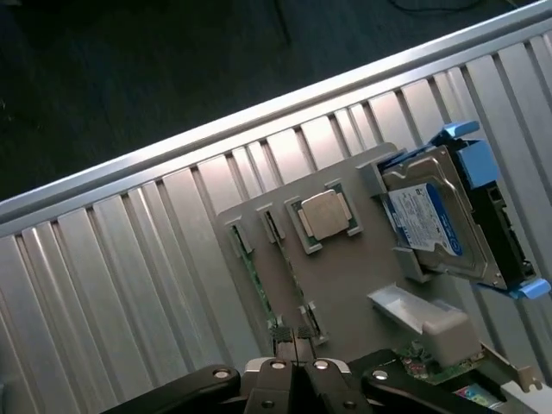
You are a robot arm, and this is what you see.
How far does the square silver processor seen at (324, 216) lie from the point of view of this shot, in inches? 13.6 inches from the camera.
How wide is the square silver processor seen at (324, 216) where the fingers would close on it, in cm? Looks like 4.9 centimetres.
